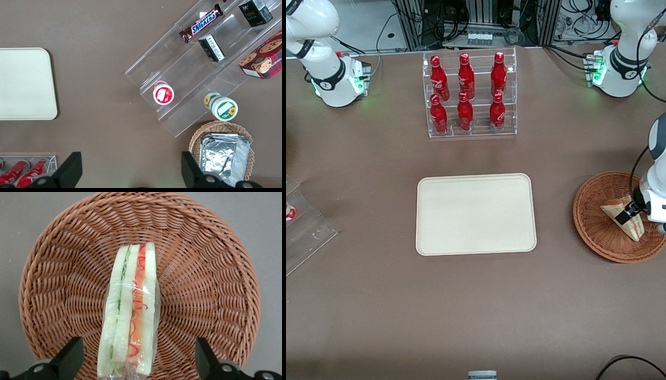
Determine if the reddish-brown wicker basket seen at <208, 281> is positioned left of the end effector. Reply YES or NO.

NO

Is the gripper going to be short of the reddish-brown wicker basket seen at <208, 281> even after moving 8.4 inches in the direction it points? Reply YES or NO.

NO

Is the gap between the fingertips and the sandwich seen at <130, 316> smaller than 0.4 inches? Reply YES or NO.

NO

